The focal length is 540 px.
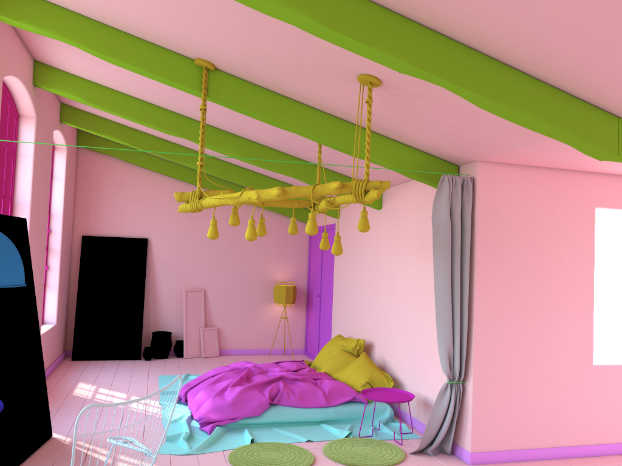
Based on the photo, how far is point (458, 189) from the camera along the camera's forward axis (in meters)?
5.26

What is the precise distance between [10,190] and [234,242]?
4710 millimetres

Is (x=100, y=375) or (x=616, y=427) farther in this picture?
(x=100, y=375)

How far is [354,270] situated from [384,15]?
18.2 ft

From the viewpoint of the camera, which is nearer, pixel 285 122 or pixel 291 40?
pixel 291 40

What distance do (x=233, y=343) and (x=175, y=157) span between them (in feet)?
13.0

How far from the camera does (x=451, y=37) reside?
330 cm

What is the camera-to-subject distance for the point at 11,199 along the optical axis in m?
6.48

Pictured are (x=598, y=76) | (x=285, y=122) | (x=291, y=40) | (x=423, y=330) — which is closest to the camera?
(x=598, y=76)

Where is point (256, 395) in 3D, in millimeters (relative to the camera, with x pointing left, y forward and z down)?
(617, 6109, 1772)

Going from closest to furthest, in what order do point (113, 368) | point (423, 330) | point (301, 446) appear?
point (301, 446), point (423, 330), point (113, 368)

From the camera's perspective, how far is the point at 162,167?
10.2m

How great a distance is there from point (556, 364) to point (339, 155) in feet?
10.8

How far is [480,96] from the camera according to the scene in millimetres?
3355

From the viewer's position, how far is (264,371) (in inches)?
277

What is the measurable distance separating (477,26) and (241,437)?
4.50 meters

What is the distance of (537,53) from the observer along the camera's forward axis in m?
3.19

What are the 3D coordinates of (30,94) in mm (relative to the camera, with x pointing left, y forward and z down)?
(3266, 6277, -1683)

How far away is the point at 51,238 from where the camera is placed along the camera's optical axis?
28.7ft

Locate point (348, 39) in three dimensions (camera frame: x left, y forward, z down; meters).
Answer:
(-0.22, 3.14, -1.17)

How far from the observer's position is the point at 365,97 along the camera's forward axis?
4584 millimetres

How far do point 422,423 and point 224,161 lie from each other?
5.06 metres

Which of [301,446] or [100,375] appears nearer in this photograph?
[301,446]
